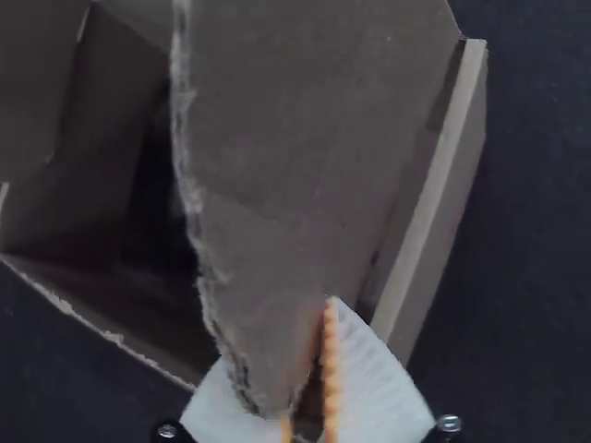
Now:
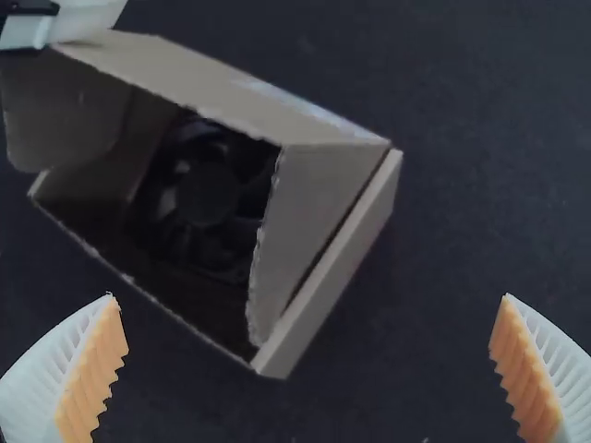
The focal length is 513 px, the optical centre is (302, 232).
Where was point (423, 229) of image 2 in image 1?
[534, 153]
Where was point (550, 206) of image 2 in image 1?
out of view
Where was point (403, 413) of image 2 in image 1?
[551, 418]
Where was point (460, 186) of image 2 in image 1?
[564, 86]
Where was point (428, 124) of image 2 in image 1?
[500, 13]
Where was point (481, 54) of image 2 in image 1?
out of view
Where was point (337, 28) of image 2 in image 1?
out of view
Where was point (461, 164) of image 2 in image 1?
[556, 57]
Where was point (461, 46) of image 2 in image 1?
out of view
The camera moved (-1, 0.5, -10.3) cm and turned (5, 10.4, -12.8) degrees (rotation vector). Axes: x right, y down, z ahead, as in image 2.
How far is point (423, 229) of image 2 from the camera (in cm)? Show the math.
Match in image 1: (534, 153)
Lens distortion: too large to triangulate
Depth by eye ~ 32.9 cm
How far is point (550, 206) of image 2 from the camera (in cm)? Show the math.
Match in image 1: out of view, so can't triangulate
Depth by eye ~ 32.4 cm
